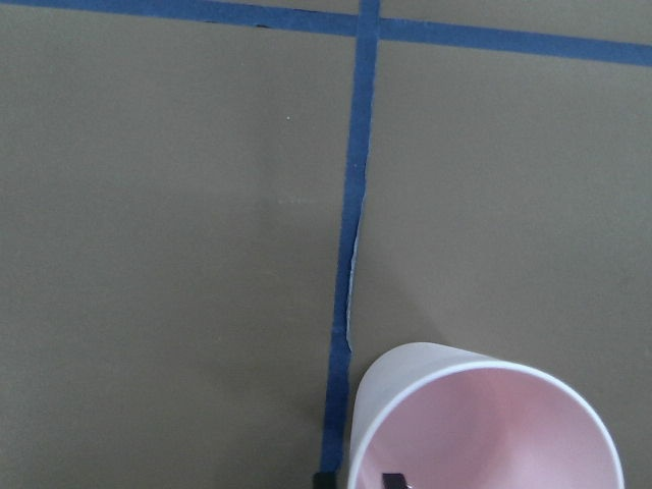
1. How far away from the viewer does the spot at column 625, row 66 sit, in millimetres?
About 221 millimetres
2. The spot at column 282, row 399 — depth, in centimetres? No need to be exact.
About 22 centimetres
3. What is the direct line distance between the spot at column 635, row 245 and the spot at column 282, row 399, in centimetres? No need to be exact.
About 18 centimetres
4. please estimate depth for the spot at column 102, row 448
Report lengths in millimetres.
About 213 millimetres
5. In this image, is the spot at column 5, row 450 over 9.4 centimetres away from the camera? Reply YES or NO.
YES
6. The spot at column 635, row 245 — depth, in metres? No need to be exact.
About 0.22 metres
